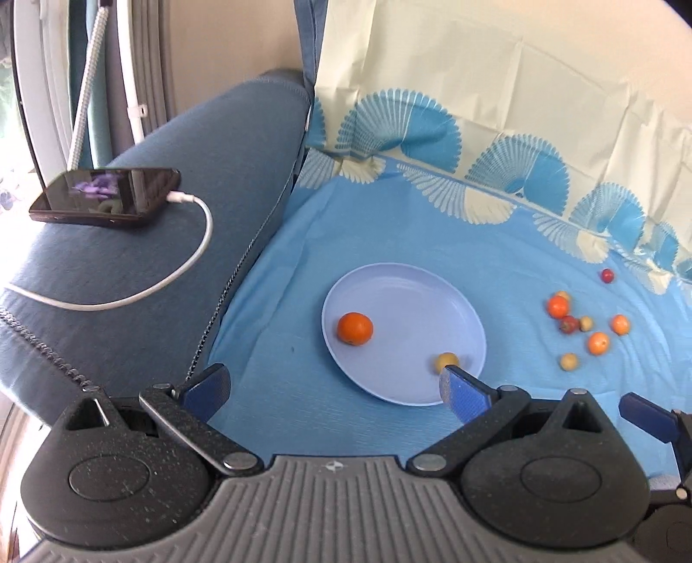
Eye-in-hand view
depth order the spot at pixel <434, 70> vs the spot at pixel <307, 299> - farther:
the spot at pixel <434, 70>
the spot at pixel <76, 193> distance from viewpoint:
21.1 cm
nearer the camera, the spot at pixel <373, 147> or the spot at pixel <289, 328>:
the spot at pixel <289, 328>
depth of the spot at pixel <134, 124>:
54.7 cm
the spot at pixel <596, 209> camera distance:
57.9 cm
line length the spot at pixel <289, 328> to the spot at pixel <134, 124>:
60.9 cm
